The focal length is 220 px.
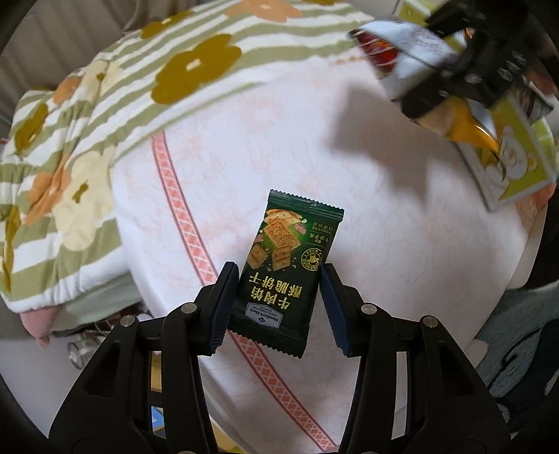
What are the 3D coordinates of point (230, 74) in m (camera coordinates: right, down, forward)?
(-0.117, -0.325, 0.416)

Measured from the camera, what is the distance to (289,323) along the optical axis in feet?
0.337

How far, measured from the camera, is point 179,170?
194mm

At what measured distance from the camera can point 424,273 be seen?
174 mm

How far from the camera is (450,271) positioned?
17.5cm

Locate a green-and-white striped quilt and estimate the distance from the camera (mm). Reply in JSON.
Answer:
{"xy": [115, 104], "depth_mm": 445}

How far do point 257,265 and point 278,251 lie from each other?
14 mm

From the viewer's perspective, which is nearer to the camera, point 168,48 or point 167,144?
point 167,144

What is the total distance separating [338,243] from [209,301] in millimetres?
128

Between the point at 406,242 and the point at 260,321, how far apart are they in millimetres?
157

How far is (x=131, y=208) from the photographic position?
180 millimetres

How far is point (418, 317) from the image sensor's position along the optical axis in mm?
163

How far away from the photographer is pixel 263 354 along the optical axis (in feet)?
0.506

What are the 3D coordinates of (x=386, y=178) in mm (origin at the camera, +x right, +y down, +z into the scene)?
(108, -36, 198)

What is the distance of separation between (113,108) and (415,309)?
80.8 cm

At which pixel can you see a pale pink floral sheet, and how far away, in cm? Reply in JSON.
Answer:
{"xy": [367, 195], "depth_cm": 19.3}

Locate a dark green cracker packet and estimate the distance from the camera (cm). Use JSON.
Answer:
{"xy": [285, 269], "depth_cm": 11.1}

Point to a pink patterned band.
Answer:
(182, 217)

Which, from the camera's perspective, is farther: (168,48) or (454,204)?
(168,48)

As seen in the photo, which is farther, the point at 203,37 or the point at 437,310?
the point at 203,37

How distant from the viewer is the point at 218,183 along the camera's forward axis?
0.191 m
